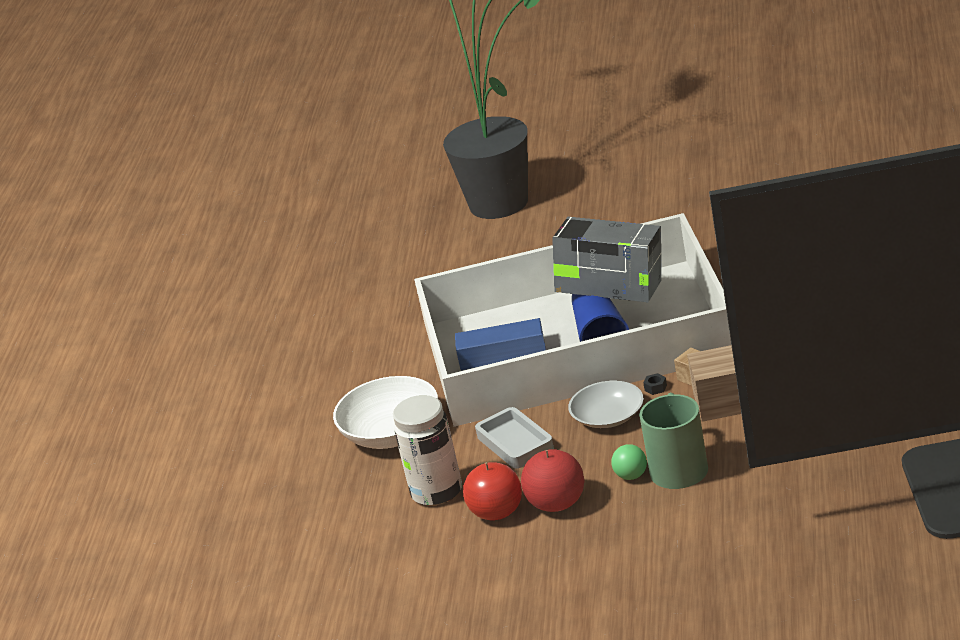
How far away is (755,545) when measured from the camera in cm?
254.6

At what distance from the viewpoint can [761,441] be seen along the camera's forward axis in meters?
2.504

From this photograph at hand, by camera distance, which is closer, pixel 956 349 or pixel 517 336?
pixel 956 349

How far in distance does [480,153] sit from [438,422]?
2.197ft

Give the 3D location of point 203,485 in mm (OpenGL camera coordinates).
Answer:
(-353, -212, -2847)

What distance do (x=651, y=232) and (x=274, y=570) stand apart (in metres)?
0.674

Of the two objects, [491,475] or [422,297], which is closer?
[491,475]

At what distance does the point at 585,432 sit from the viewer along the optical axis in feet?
9.161

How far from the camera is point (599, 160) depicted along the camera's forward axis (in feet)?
11.094

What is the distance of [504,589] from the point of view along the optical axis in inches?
100.83

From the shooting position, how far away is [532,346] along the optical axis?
2.941 m

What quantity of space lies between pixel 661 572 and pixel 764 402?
232mm

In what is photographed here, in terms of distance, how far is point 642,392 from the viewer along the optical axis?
2843 mm

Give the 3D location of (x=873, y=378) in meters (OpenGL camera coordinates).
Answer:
(0.436, -0.065, -2.468)

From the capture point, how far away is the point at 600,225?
2943 millimetres

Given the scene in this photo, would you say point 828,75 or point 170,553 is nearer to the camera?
point 170,553

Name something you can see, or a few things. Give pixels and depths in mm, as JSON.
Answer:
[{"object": "mug", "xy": [674, 441], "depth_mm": 2623}, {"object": "ball", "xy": [629, 462], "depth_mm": 2666}]

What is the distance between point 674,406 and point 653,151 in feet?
2.573
